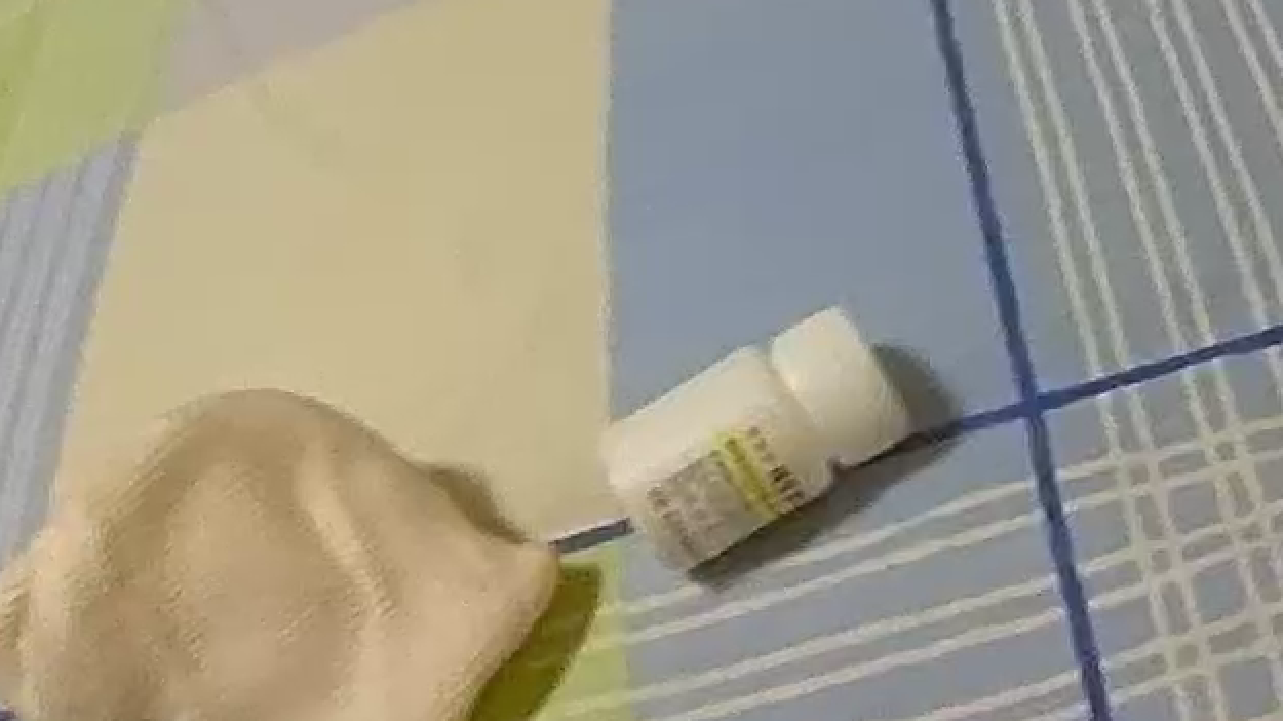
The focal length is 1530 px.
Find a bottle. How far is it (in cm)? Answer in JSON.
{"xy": [744, 444], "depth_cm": 24.2}
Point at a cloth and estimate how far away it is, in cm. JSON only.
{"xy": [265, 584], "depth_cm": 24.3}
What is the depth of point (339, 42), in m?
0.371
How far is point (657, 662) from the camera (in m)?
0.252
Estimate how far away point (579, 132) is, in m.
0.322
